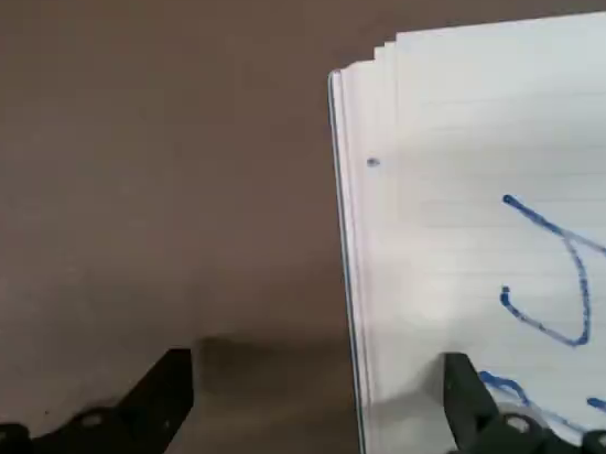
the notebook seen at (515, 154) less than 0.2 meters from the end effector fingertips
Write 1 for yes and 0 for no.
1
